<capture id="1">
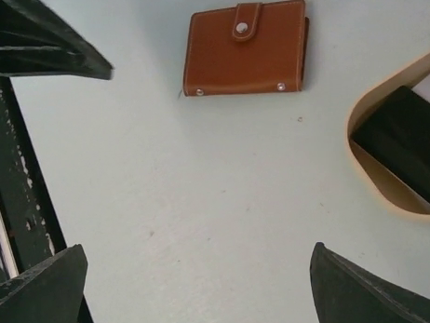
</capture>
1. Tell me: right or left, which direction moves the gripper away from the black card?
left
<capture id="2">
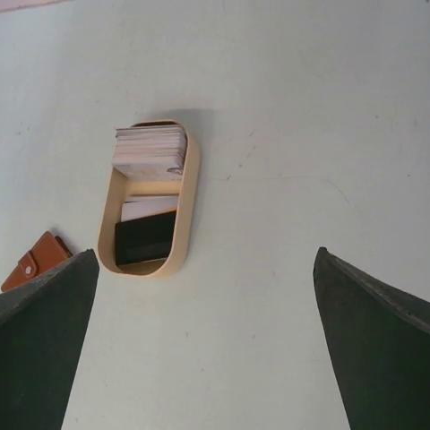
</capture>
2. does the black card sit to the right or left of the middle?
left
